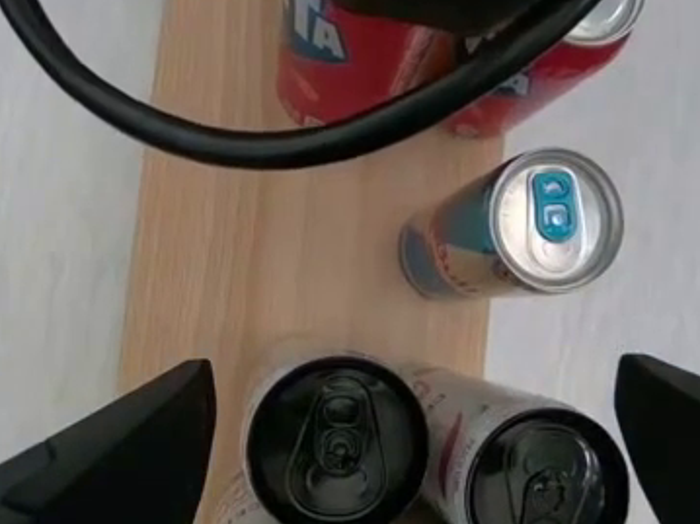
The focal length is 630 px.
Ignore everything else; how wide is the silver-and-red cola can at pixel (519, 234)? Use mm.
Maybe 46 mm.
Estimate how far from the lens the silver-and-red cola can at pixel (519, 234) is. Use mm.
The depth is 219 mm.
